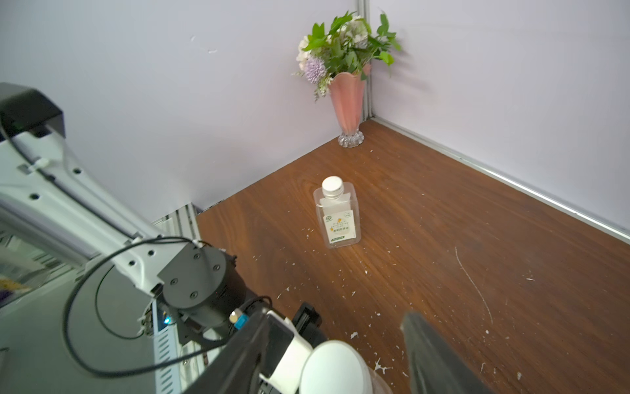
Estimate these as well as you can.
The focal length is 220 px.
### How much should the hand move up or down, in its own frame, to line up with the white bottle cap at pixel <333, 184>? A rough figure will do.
Down: 7 centimetres

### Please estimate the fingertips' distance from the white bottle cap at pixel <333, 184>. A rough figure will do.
About 33 centimetres

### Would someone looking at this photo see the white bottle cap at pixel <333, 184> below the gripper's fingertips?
No

